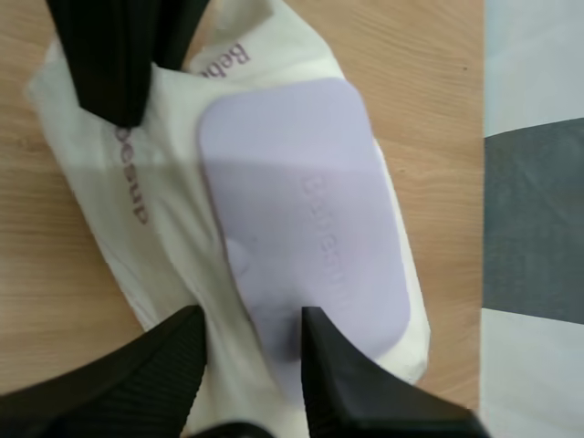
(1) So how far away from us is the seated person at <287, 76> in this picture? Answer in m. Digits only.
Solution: Not in view.
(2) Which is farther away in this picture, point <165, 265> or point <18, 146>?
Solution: point <18, 146>
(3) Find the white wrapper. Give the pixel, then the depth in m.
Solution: <138, 229>, 0.120 metres
